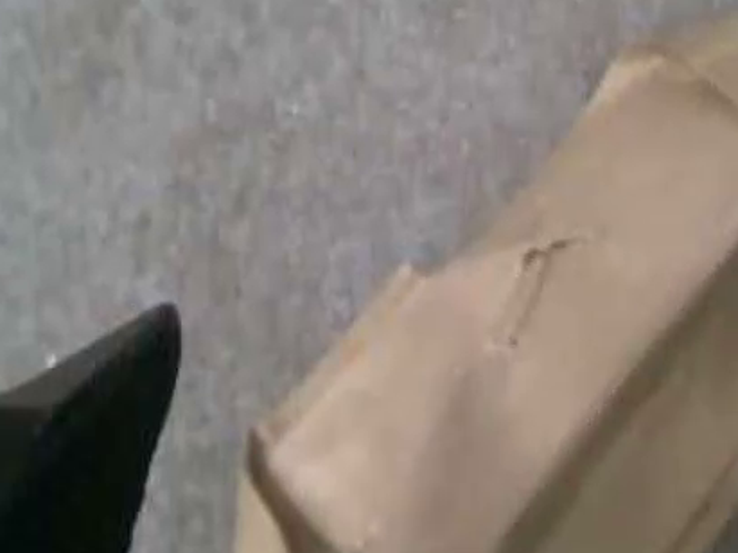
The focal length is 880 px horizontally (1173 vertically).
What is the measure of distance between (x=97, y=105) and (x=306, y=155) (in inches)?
2.67

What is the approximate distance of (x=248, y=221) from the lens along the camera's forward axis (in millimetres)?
236

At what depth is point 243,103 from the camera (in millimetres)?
246

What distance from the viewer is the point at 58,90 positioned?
0.883 ft

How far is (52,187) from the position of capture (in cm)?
26.0

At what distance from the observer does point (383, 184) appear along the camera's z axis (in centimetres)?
22.6

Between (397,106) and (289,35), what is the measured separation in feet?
0.123

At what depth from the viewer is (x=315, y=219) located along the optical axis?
0.230 meters

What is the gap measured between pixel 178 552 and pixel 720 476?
12.9cm

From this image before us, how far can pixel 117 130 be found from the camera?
258 millimetres

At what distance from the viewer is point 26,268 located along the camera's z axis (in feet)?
0.841

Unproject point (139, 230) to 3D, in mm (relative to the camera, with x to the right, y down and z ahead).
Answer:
(-62, -9, 247)

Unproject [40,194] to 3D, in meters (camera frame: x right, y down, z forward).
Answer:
(-0.092, -0.017, 0.261)

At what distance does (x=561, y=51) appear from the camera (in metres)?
0.218

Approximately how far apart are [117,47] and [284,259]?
7.8 centimetres

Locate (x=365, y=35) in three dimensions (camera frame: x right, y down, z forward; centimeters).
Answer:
(-0.1, -4.9, 23.9)
